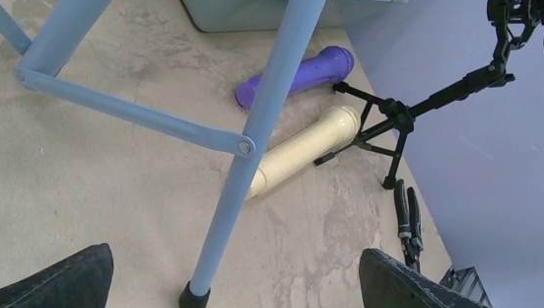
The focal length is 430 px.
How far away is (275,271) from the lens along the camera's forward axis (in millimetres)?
381

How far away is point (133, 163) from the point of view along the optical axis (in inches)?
12.44

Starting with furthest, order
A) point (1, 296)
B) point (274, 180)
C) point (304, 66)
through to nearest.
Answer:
point (304, 66), point (274, 180), point (1, 296)

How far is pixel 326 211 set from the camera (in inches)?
19.00

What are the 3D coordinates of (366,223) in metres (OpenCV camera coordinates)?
(0.119, 0.089, 0.539)

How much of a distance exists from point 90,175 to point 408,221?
46.7 centimetres

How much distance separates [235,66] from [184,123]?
0.869 ft

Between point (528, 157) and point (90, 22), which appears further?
point (528, 157)

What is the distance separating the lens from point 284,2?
444 mm

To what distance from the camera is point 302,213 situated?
447 mm

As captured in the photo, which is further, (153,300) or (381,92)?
(381,92)

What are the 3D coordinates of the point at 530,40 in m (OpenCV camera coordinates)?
(0.378, -0.164, 0.645)

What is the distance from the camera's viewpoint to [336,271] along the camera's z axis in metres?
0.454

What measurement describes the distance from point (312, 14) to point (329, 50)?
416mm

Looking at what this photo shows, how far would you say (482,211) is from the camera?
715mm

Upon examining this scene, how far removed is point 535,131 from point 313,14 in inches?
24.43

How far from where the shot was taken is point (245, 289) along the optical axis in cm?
34.6
